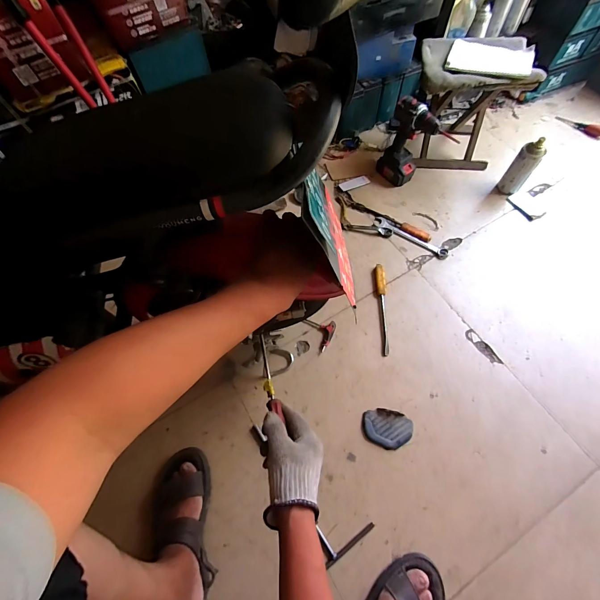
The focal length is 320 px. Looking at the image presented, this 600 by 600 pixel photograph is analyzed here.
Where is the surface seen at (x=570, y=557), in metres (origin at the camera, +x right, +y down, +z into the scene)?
(0.534, 0.509, 0.623)

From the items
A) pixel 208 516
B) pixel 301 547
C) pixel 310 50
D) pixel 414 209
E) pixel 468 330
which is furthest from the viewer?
pixel 310 50

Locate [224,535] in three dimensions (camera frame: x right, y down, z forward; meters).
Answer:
(-0.153, 0.478, 0.639)

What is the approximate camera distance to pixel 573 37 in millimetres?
1102

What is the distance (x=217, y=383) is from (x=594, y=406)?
0.887 m

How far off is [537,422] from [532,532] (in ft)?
0.713

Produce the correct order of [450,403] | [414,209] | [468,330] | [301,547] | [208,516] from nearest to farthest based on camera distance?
[301,547], [208,516], [450,403], [468,330], [414,209]

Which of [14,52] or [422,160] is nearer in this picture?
[14,52]

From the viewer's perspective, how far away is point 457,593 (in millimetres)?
602

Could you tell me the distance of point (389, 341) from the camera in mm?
809

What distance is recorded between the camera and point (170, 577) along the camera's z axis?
19.97 inches

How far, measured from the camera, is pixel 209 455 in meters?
0.714

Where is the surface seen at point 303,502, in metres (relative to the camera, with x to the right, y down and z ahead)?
(0.005, 0.250, 0.390)

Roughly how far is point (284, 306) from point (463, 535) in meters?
0.623

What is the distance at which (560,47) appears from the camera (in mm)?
1130

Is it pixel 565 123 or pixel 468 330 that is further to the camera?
pixel 565 123

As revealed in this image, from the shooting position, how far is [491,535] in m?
0.630

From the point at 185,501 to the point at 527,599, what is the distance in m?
0.679

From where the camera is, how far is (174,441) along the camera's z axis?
74.0 centimetres

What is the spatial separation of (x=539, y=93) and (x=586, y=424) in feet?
4.050

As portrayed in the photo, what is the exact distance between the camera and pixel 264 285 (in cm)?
40.0

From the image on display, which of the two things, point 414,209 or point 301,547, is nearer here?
point 301,547

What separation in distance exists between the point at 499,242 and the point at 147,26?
1.192 meters
